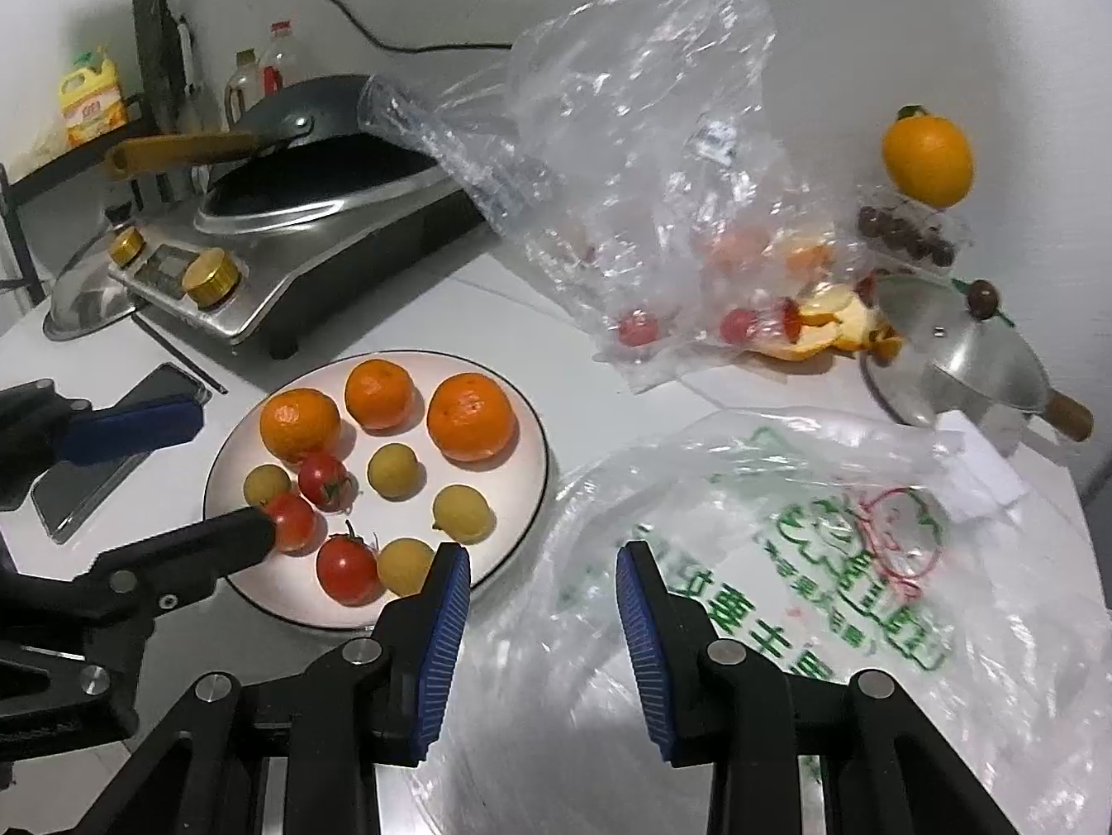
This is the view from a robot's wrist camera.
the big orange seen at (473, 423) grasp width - 4.2 cm.
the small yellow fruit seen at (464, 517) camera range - 22.3 cm.
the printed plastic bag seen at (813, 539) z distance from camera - 23.4 cm.
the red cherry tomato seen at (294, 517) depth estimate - 21.2 cm.
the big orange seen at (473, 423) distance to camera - 24.2 cm.
